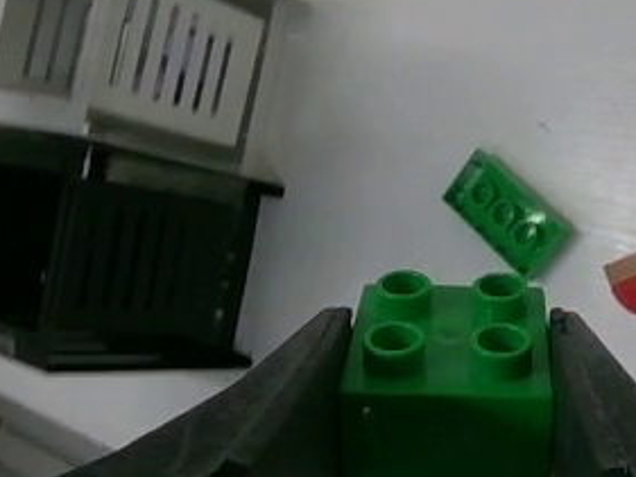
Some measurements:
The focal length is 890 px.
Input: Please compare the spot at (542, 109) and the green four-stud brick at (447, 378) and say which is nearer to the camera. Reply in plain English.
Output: The green four-stud brick at (447, 378) is the nearer one.
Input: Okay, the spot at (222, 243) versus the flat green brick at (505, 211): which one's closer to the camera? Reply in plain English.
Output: That would be the flat green brick at (505, 211).
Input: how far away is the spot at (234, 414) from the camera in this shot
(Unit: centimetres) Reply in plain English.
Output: Close to 10.0cm.
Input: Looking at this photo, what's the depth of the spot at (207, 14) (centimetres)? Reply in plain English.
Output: It's about 48.5cm away.
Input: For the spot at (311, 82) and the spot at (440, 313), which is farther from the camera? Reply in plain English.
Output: The spot at (311, 82), by depth.
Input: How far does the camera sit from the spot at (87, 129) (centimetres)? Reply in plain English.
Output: I'd say 43.6cm.
